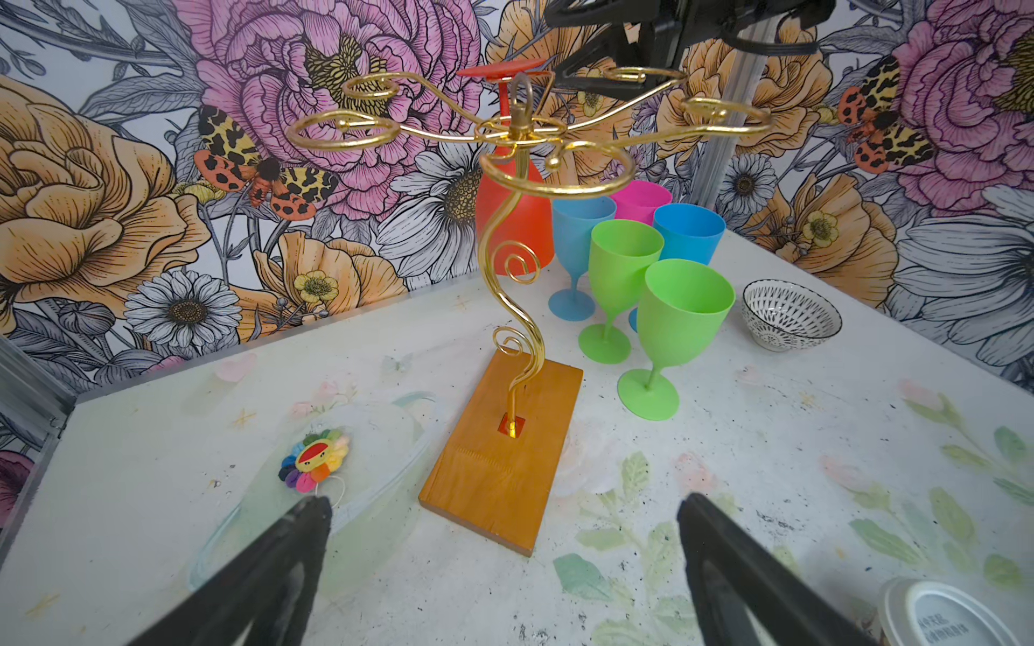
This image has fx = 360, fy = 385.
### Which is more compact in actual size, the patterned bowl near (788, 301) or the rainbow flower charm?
The rainbow flower charm

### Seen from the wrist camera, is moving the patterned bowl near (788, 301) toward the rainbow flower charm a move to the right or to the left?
Left

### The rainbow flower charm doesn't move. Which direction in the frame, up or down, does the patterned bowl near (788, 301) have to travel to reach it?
Down

